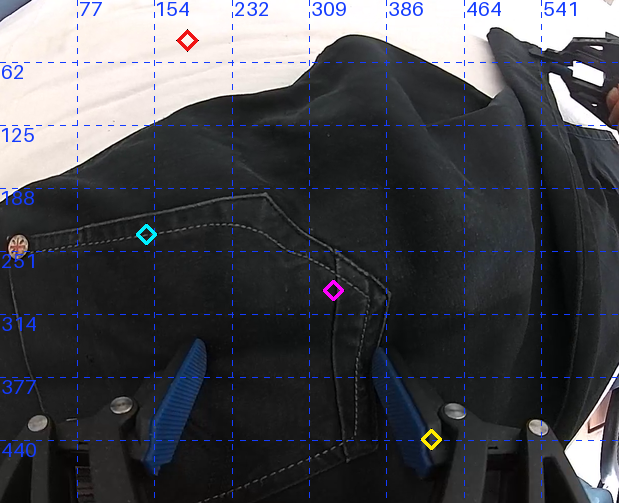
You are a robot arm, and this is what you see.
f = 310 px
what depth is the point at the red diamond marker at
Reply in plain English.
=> I'd say 220 millimeters.
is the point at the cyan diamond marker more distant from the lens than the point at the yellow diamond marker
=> yep
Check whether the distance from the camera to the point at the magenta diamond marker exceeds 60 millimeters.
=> yep
